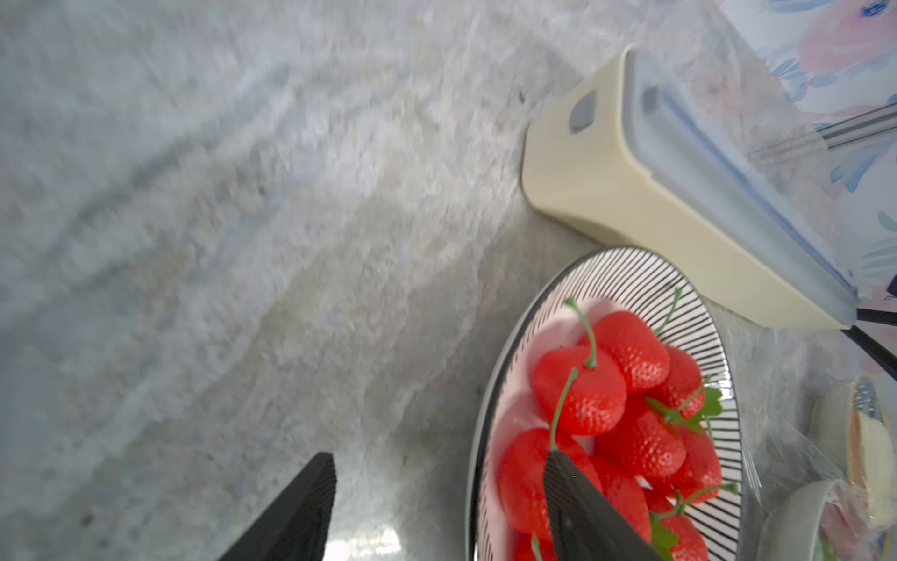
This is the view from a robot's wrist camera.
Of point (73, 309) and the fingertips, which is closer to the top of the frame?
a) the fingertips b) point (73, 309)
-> b
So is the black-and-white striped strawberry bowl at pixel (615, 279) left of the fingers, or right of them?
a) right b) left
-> a
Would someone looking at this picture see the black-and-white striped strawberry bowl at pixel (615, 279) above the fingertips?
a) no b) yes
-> b
